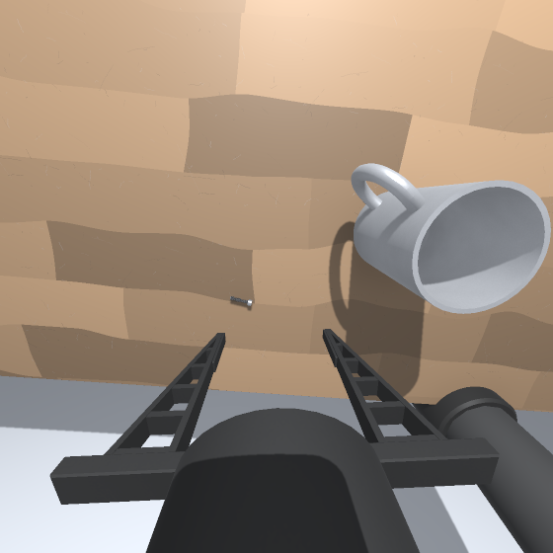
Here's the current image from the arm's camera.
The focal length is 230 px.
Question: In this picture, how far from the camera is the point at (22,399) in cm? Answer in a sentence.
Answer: The z-distance from the camera to the point at (22,399) is 61.5 cm.

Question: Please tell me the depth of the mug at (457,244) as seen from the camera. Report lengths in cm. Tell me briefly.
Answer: The mug at (457,244) sits 18.2 cm from the camera.

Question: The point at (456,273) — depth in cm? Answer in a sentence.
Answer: Looking through the camera, the point at (456,273) is about 17.1 cm away.

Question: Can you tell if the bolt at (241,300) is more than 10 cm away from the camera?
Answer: yep

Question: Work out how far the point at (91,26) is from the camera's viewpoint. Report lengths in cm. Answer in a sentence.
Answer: Along the camera's viewing axis, the point at (91,26) is 17.2 cm out.

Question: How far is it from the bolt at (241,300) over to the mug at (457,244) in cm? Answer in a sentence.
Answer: The real-world distance between the bolt at (241,300) and the mug at (457,244) is approximately 19.0 cm.

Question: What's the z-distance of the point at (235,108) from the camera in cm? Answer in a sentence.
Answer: Along the camera's viewing axis, the point at (235,108) is 18.8 cm out.

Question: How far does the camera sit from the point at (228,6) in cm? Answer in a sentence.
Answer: The distance from the camera to the point at (228,6) comes out to 16.9 cm.

